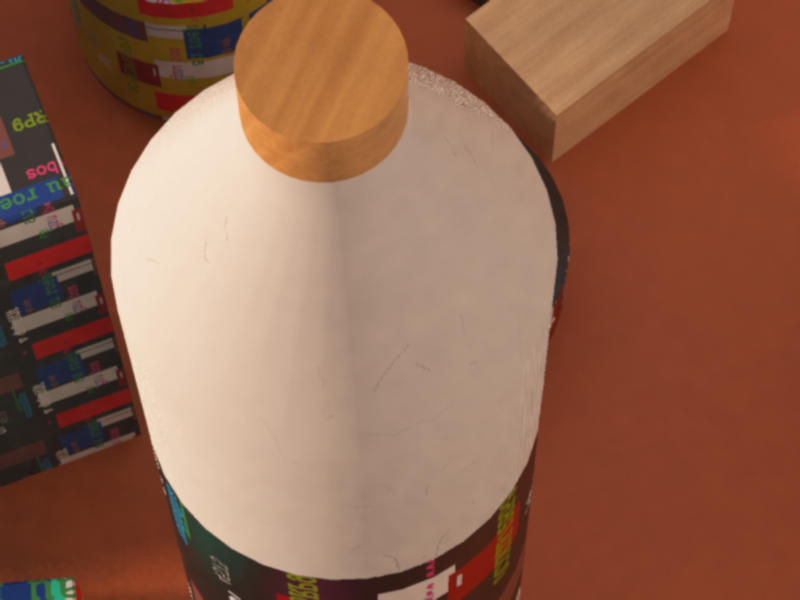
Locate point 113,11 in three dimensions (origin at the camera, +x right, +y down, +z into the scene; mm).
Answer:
(-78, -78, 764)

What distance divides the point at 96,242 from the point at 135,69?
0.173ft

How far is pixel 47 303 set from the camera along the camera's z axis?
0.684 meters

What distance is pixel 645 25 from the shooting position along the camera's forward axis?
2.627 feet

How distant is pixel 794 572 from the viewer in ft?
2.525

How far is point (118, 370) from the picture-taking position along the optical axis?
73.8 centimetres

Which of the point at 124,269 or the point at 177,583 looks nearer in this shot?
the point at 124,269

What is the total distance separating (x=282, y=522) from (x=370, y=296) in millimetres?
81

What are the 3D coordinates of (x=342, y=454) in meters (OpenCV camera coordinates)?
(-0.011, 0.029, 0.536)

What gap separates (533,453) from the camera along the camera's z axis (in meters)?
0.628

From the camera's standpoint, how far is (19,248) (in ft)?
2.138

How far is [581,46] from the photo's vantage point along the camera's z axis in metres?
0.798

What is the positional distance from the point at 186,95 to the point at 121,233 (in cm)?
25.4

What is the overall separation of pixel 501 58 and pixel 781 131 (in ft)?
0.289

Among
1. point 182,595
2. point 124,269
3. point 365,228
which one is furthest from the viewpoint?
point 182,595

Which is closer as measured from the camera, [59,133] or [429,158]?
[429,158]

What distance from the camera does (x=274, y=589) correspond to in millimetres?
624
